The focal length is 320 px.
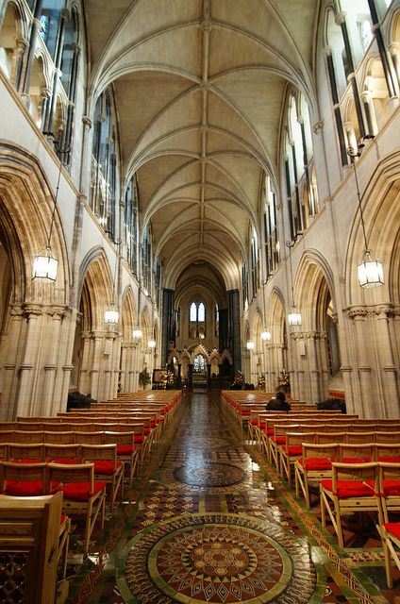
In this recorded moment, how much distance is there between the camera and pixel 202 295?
46.6 metres

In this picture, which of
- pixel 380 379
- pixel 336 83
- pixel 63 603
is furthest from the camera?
pixel 336 83

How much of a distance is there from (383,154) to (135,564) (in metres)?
8.87

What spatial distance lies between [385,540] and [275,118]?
686 inches

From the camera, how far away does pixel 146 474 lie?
18.4 ft

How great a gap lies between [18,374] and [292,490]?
6.87 m

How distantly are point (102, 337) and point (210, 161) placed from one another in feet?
43.8

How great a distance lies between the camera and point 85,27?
36.8 ft

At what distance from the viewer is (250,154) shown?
18.0 metres

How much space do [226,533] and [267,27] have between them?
15.2 metres

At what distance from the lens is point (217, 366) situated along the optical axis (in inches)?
1449

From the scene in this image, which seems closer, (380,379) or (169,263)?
(380,379)

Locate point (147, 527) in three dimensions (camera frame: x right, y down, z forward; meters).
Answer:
(-0.60, 2.58, 3.66)

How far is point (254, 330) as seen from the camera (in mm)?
24109

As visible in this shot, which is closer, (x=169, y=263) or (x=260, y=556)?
(x=260, y=556)

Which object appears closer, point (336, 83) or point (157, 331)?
point (336, 83)

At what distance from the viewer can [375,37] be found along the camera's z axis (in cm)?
784

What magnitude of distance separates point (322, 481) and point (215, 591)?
5.93 ft

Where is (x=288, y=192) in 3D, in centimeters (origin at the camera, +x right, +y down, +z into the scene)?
(435, -542, 1573)

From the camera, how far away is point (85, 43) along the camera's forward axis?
11289mm

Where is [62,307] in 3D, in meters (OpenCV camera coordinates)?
(-3.84, 0.15, 8.91)

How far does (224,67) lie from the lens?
1398cm

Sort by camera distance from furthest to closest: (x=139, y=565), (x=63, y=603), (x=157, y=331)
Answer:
(x=157, y=331)
(x=139, y=565)
(x=63, y=603)
